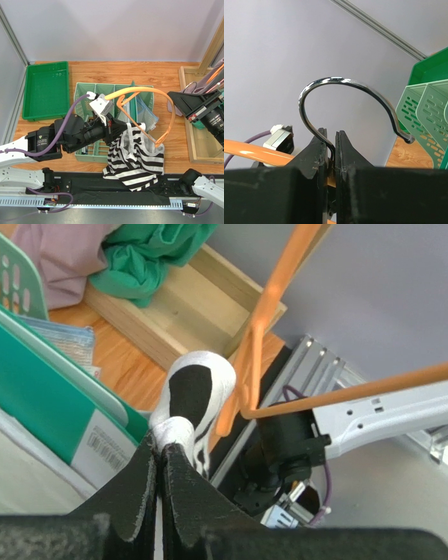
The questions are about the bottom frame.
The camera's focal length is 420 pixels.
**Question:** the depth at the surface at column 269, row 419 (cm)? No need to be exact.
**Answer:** roughly 51 centimetres

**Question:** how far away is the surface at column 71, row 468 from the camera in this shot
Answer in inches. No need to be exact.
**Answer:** roughly 10 inches

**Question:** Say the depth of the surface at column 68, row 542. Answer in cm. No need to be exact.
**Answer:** roughly 3 centimetres

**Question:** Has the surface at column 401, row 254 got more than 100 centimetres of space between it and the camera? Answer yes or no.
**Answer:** no

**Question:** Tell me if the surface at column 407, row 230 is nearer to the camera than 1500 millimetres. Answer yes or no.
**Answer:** yes

